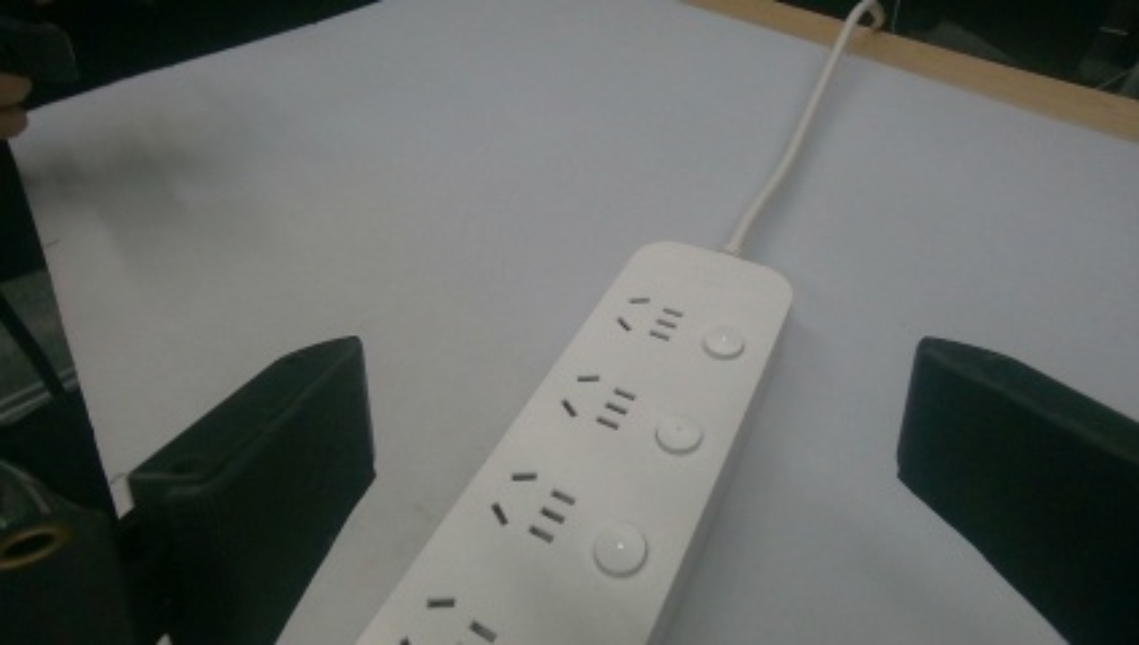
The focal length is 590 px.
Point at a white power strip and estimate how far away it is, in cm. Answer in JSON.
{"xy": [552, 565], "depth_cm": 16.1}
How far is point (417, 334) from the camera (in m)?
0.266
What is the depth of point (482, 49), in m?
0.478
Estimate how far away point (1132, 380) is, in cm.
22.5
